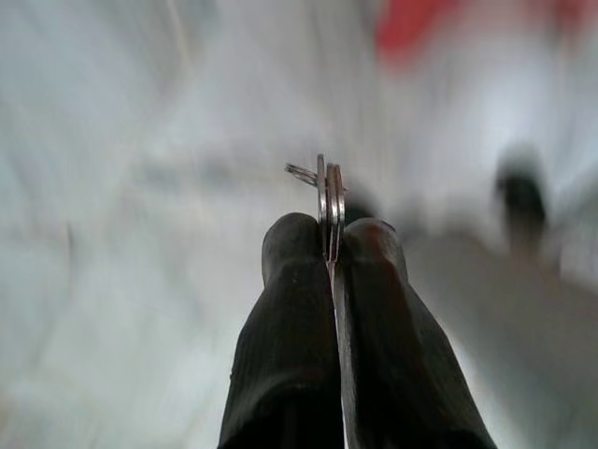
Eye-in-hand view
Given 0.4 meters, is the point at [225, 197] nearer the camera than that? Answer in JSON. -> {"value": false}
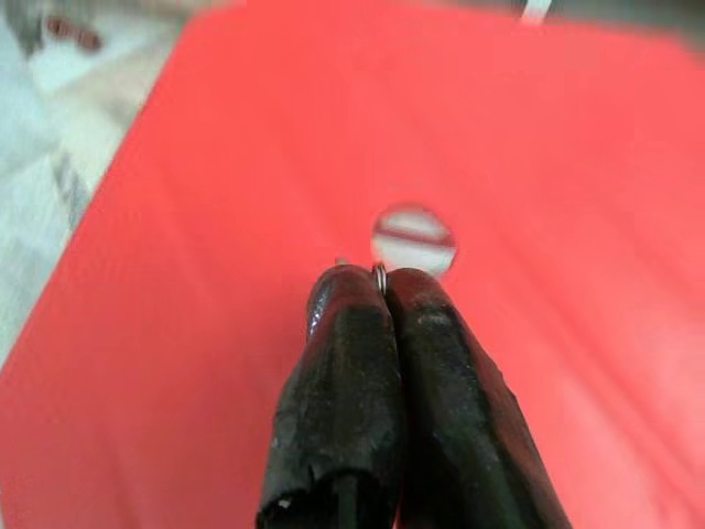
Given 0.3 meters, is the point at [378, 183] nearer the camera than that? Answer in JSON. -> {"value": true}
